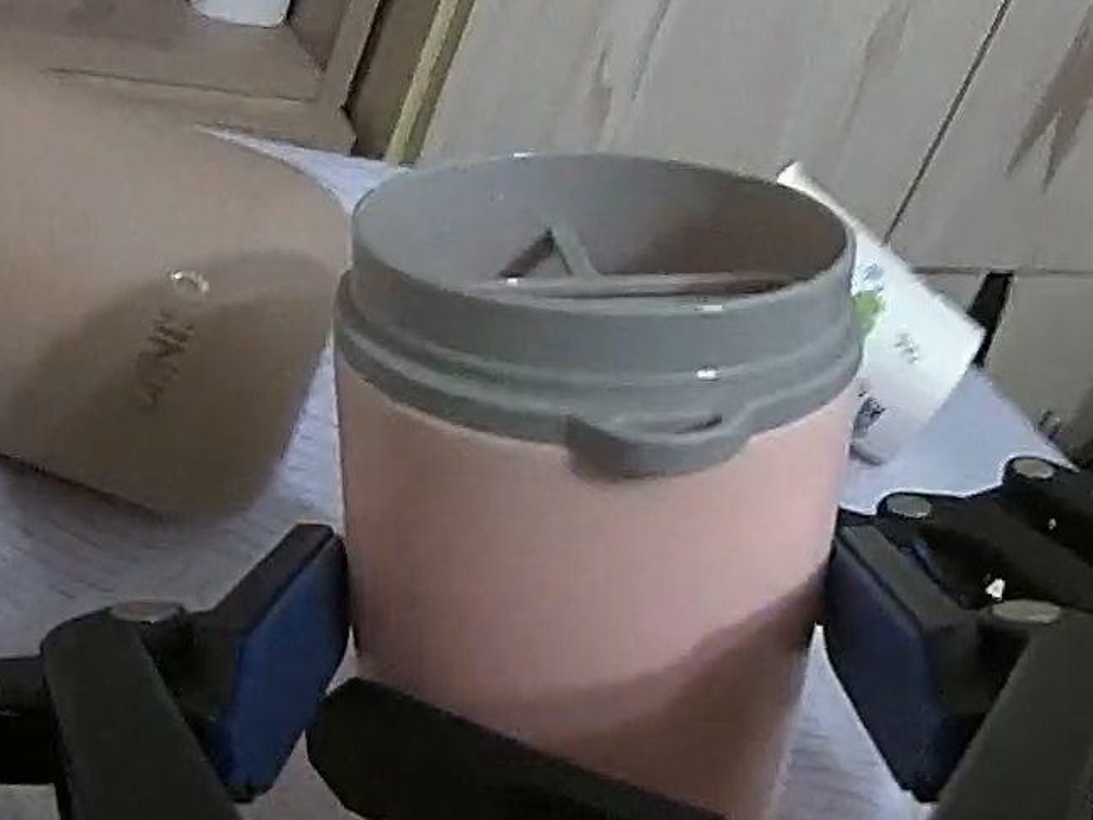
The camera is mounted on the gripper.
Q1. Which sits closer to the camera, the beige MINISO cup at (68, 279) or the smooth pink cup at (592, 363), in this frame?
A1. The smooth pink cup

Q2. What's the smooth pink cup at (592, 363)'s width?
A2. 2.1 inches

